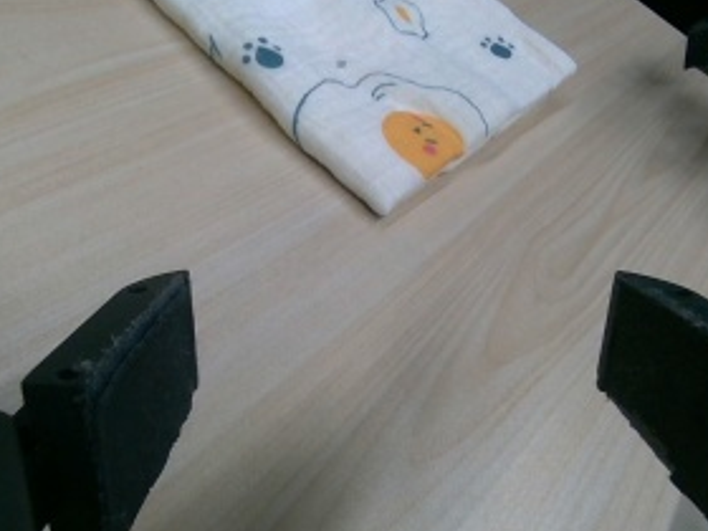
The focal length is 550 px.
- depth from camera for the cloth at (360, 51)
- 21.8 centimetres
- pixel (367, 168) further from lens than pixel (494, 471)
(Y/N)
- Y
- between pixel (104, 117) and pixel (206, 327) which is further from camera
- Pixel (104, 117)
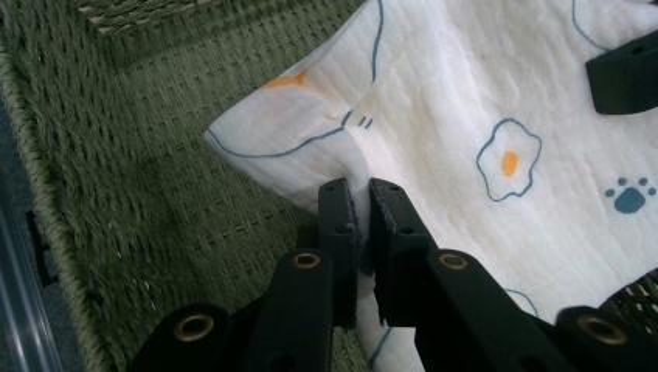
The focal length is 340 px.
- depth from camera for the fabric at (466, 123)
- 11.1 centimetres
- pixel (110, 110) further from lens than pixel (638, 202)
(Y/N)
- Y
- between pixel (649, 196) and pixel (408, 253) which is further from camera
- Pixel (649, 196)
